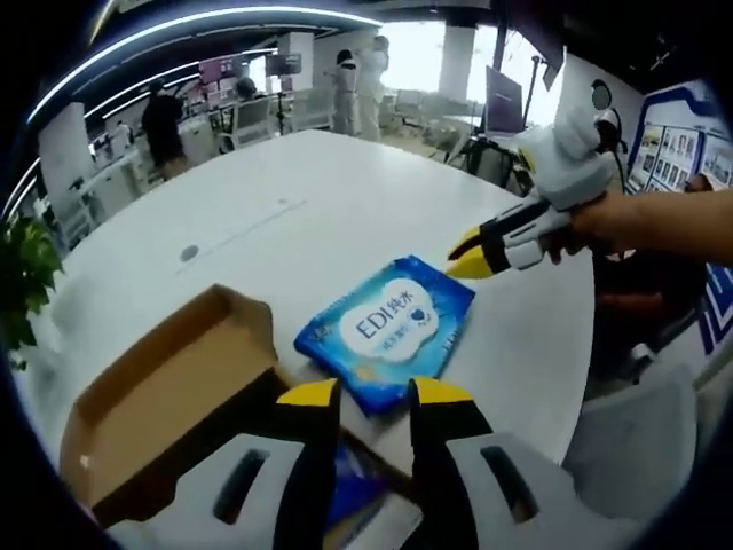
### Estimate how far the spot at (218, 418) lies from the spot at (267, 127) in the physical scene. In centimeters, please. Use a full sentence.
The vector from the spot at (267, 127) to the spot at (218, 418) has a length of 281.4 cm.

### distance from camera to the spot at (273, 244) (centimeters)? Use a full sentence.
The z-distance from the camera to the spot at (273, 244) is 35.5 cm.

### depth of the spot at (267, 127)
In centimeters, please. Use a full sentence.
From where the picture was taken, the spot at (267, 127) is about 209.9 cm away.

### How much more distant than the spot at (218, 418) is the spot at (395, 265) (centimeters)? Use a full sentence.
The difference in camera distance, the spot at (395, 265) minus the spot at (218, 418), is 17.4 cm.

### What is the range offset of the spot at (466, 198) behind the spot at (370, 439) (centimeters)? Use a full sentence.
Subtracting the depth of the spot at (370, 439) from that of the spot at (466, 198) gives 33.1 cm.

### what depth is the spot at (505, 84) at
In centimeters, please. Use a full sentence.
Along the camera's viewing axis, the spot at (505, 84) is 54.9 cm out.

